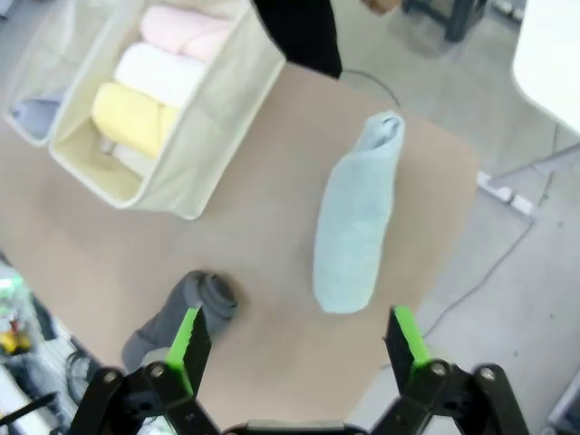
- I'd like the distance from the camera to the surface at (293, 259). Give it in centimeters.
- 43.5 cm
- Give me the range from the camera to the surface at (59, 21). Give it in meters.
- 0.423 m
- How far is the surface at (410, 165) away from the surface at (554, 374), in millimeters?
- 1511 mm
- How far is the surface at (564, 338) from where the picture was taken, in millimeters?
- 1084 mm
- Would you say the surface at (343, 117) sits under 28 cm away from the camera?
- no
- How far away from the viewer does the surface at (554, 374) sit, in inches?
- 42.6 in
